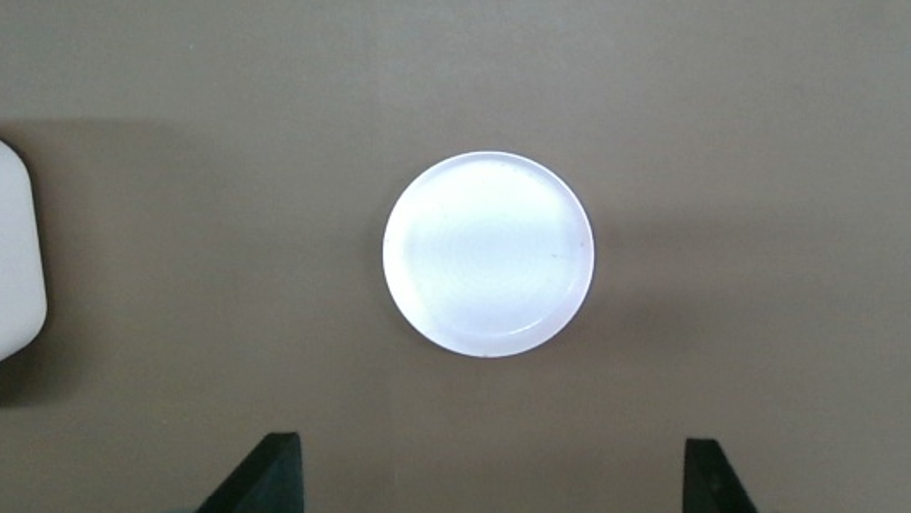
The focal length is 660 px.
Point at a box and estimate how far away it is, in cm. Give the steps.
Position in the image: (14, 250)
Endpoints: (23, 161), (23, 348)
Apparent span = 348 - 161 = 187 px
Real span ≈ 16.0 cm
Distance = focal length × real span / apparent span = 660 × 16.0 / 187 = 56.5 cm
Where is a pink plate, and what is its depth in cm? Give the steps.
Position in the image: (488, 253)
Endpoints: (382, 254), (594, 254)
Apparent span = 594 - 382 = 212 px
Real span ≈ 18.7 cm
Distance = focal length × real span / apparent span = 660 × 18.7 / 212 = 58.2 cm
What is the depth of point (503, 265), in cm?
59.1
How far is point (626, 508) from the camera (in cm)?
63.3
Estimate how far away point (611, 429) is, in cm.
62.1
